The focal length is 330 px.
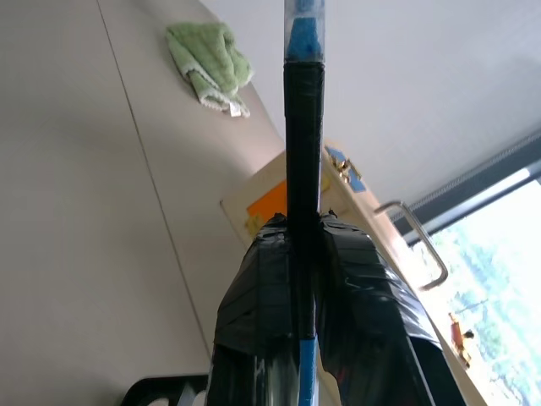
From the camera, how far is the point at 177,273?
263 millimetres

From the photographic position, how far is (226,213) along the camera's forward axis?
0.359 m

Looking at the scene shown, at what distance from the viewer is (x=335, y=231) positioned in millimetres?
79

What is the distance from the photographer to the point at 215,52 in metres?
0.480

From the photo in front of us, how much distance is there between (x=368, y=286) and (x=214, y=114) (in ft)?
1.605

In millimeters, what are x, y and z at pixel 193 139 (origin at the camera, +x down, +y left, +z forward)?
(-79, 90, 412)

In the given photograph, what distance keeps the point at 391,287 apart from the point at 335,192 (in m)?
0.252

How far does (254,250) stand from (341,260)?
0.065 feet

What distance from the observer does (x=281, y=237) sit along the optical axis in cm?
7.9

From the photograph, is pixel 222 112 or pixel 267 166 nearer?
pixel 267 166

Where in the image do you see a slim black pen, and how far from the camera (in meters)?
(303, 126), 0.076 meters

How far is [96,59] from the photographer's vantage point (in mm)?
347

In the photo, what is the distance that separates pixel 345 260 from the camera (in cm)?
6.7

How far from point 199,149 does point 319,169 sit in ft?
1.138

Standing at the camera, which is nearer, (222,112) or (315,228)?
(315,228)

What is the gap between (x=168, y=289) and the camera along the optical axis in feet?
0.810

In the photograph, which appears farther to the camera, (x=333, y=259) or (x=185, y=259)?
(x=185, y=259)

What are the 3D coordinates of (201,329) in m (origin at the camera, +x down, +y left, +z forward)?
(0.095, 0.049, 0.249)
